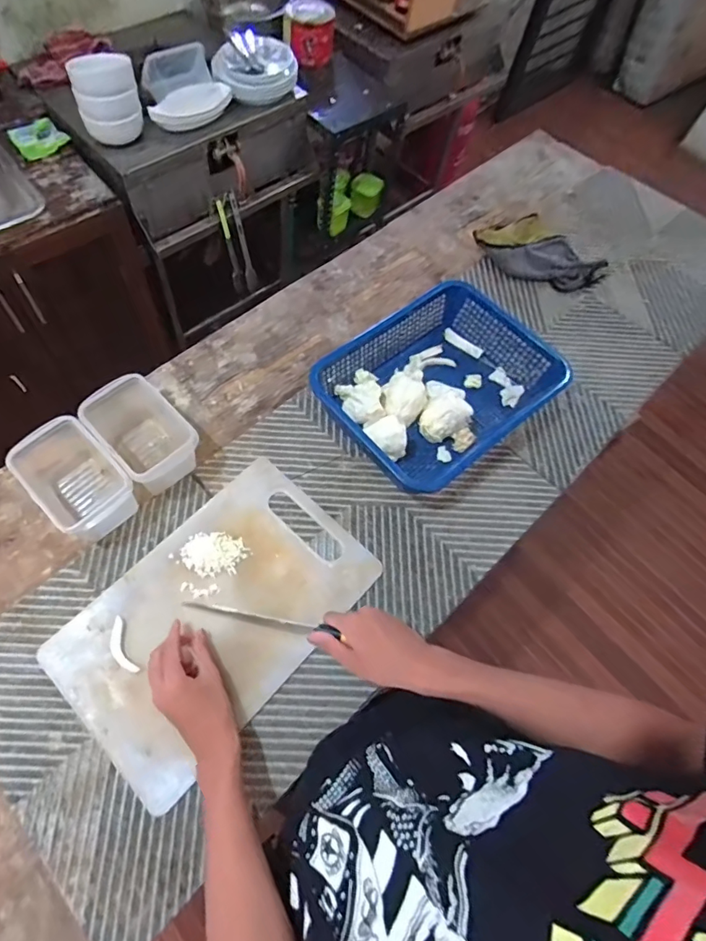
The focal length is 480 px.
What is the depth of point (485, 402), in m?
0.700
